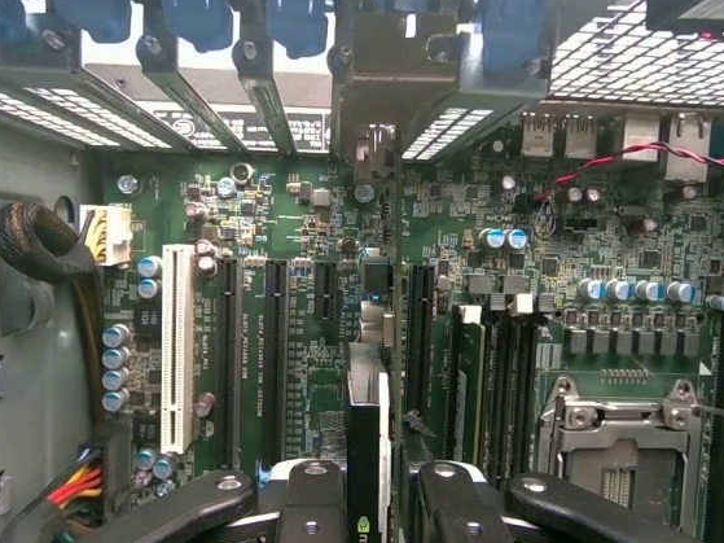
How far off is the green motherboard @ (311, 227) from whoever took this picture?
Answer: 21.9 cm
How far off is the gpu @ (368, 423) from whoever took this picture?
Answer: 12.6 cm
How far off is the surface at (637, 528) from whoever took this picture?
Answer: 8.6 cm
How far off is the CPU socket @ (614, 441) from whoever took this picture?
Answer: 22.9 cm
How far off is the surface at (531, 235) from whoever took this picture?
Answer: 22.5 cm
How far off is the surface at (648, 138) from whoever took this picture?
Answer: 19.8 cm
